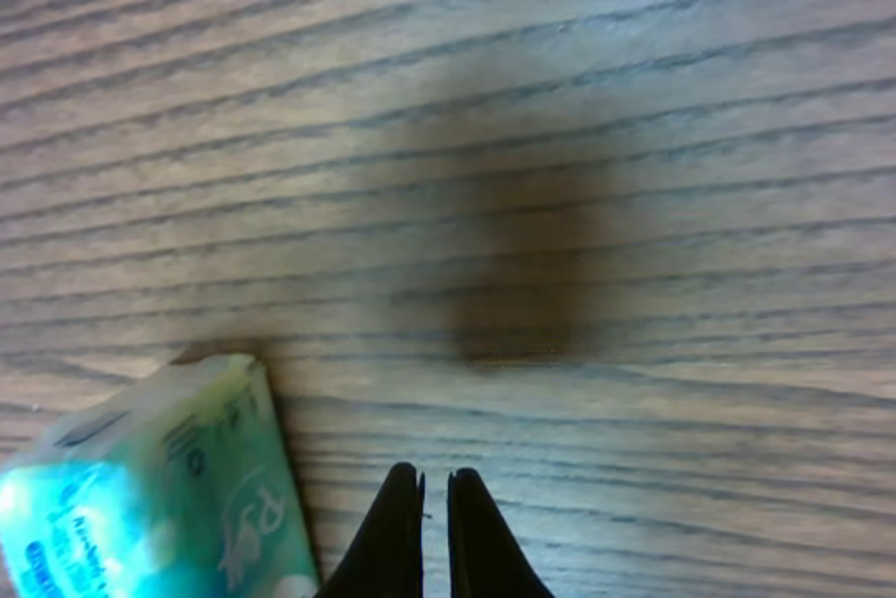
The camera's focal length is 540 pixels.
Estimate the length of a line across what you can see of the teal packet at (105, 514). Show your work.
Physical size ~ 5.5 cm
Endpoints: (1, 541), (289, 469)
Size in the image = sqrt((289 - 1)**2 + (541 - 469)**2) = 297 px
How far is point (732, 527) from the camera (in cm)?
11.9
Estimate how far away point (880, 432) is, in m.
0.109
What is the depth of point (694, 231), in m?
0.105
